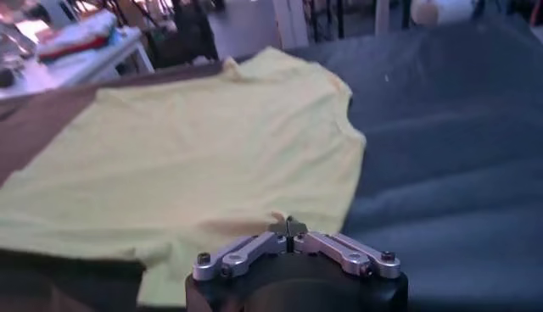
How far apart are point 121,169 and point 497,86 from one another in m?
0.65

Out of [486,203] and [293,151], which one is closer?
[486,203]

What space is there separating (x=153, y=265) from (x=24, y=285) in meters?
0.18

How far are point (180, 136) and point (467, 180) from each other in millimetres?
457

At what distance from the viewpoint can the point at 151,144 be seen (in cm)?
53.4

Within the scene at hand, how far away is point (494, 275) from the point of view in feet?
0.78

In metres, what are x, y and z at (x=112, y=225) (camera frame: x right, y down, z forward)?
(-0.220, 0.089, 0.380)

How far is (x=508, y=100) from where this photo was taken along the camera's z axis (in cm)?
42.2

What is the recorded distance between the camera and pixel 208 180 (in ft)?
1.36

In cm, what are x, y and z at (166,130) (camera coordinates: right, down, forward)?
(-21.4, -6.1, 56.0)

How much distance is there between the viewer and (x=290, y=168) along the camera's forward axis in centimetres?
39.9

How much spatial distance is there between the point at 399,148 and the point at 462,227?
0.14 metres

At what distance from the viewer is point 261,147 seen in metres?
0.45

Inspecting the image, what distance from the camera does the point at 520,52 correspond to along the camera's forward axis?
524 mm

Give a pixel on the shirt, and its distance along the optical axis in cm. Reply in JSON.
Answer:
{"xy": [187, 144], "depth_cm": 50.6}

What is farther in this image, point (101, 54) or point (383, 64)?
point (101, 54)

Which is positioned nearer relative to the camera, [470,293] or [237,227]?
[470,293]

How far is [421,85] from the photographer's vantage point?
510 millimetres
